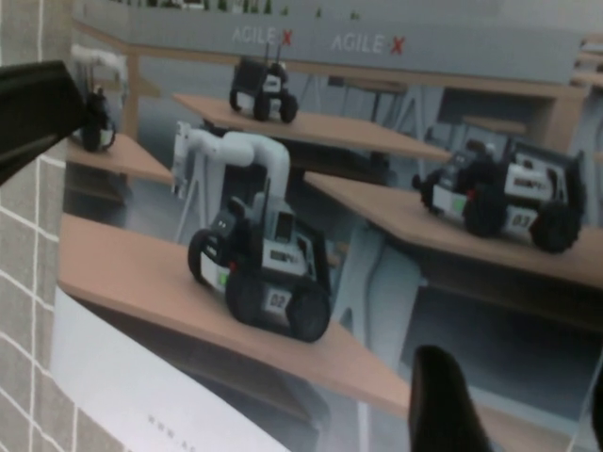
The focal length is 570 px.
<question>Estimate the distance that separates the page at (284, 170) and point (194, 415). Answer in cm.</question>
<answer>That's roughly 10.5 cm.</answer>
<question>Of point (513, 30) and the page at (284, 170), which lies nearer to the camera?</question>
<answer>I'd say point (513, 30).</answer>
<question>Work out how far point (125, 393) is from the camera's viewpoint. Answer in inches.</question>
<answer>I'd say 9.9 in.</answer>
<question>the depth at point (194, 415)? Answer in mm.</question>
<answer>223 mm, roughly.</answer>
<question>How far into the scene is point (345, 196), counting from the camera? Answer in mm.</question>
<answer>Looks like 168 mm.</answer>
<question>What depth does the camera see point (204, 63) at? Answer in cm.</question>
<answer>Its depth is about 20.0 cm.</answer>
